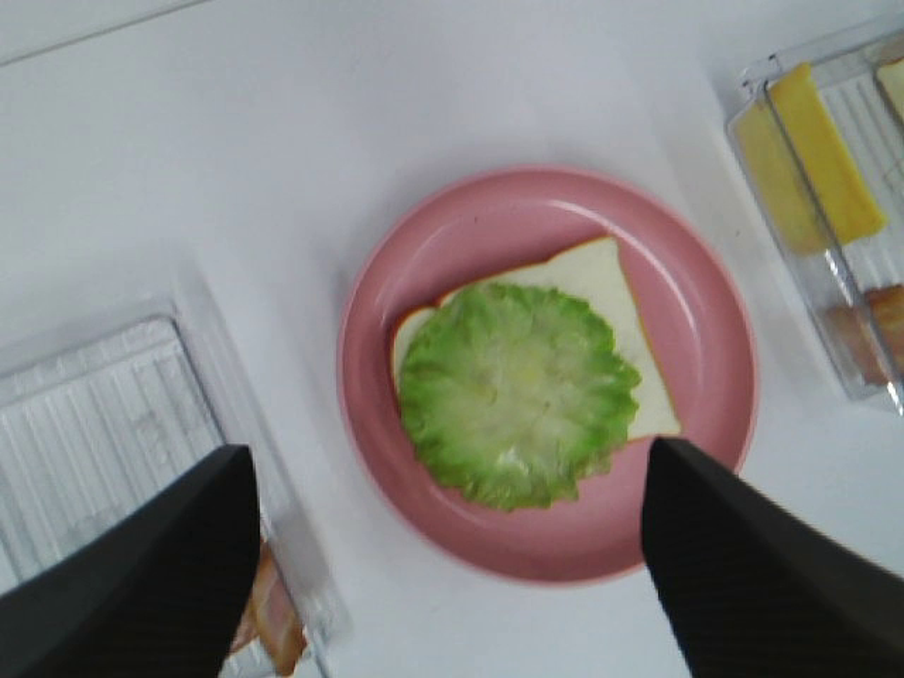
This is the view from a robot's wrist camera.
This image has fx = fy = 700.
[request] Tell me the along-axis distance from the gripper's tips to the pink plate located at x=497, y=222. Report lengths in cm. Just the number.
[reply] 25.7
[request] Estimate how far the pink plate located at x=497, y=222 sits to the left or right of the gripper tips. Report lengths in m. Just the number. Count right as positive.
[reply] 0.029
